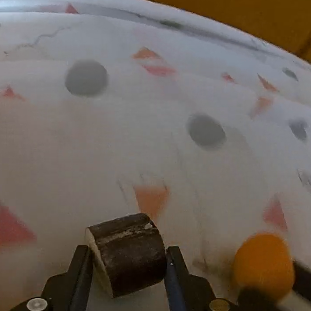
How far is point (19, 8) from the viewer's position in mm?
233

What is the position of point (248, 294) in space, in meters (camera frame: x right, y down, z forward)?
(0.050, 0.070, 0.121)

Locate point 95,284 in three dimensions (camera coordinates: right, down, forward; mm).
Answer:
(-28, 61, 117)

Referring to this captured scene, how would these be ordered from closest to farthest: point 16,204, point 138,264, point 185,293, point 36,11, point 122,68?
1. point 185,293
2. point 138,264
3. point 16,204
4. point 122,68
5. point 36,11

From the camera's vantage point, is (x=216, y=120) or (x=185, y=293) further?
(x=216, y=120)

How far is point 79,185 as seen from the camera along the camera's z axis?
0.15m

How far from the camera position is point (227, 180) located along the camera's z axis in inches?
7.59

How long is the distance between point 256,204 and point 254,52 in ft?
0.82

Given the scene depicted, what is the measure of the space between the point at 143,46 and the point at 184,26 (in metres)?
0.10

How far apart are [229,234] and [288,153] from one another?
127 mm

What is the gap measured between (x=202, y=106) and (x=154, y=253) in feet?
0.49

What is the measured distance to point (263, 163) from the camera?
0.22 m

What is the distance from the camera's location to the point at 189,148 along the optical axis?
0.20m

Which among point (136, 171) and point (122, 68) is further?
point (122, 68)

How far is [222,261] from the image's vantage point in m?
0.15

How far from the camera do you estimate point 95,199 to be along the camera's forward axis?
14.6 centimetres

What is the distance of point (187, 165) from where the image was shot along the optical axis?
0.19 meters

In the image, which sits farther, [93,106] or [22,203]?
[93,106]

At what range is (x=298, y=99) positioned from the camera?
1.053 feet

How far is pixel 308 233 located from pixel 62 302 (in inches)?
8.03

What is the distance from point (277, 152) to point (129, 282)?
19.5 centimetres

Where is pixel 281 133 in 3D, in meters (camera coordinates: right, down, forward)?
(0.129, -0.024, 0.256)

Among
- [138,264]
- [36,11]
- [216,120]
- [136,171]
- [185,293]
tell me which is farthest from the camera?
[36,11]
